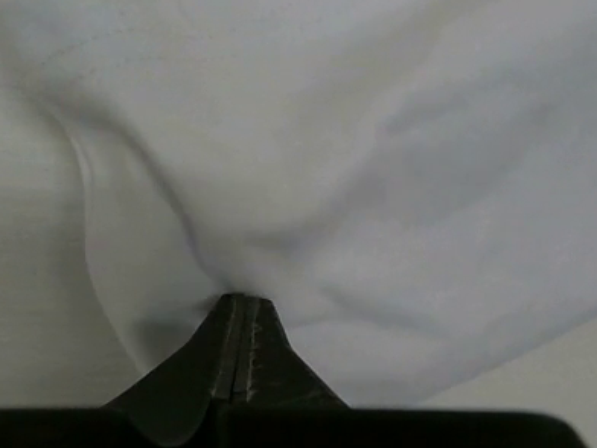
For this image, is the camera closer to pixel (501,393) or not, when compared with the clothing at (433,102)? no
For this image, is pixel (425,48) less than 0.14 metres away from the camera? no
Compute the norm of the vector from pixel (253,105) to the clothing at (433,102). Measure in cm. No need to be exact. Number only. 5
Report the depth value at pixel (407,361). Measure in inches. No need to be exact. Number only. 8
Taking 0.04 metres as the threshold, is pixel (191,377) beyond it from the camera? yes
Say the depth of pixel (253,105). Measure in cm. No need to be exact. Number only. 16
